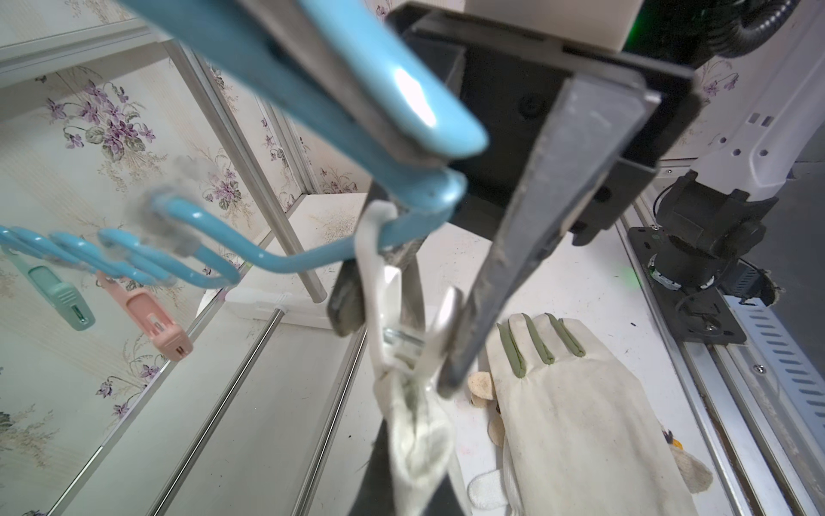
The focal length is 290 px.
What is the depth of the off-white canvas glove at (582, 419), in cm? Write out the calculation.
True span ~ 13.6 cm
Edges: (506, 438), (649, 404)
Span in the image = sqrt((649 - 506)**2 + (438 - 404)**2) = 147 px
Depth = focal length * true span / span in the image = 290 * 13.6 / 147 = 26.8 cm
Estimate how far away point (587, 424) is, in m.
0.28
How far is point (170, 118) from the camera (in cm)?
51.7
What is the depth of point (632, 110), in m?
0.07
